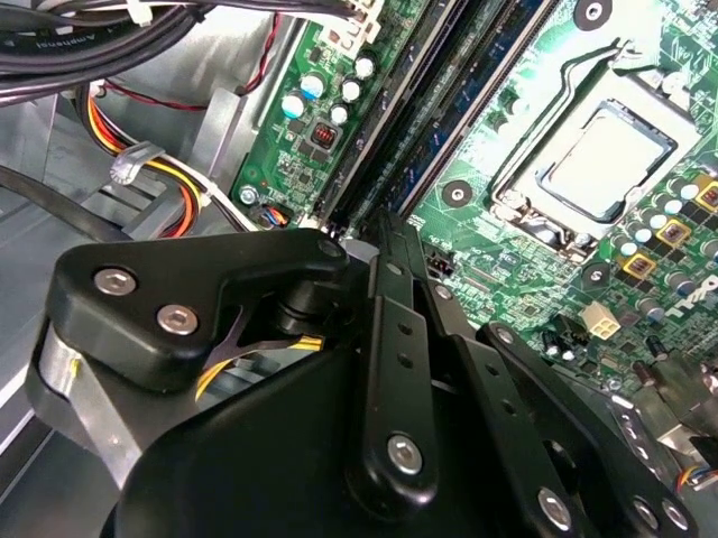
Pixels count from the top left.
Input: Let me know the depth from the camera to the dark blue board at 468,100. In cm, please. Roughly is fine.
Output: Looks like 15cm.
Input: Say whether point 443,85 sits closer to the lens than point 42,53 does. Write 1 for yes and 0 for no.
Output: 0
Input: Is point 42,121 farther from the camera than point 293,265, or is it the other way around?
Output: Point 42,121, it's more distant.
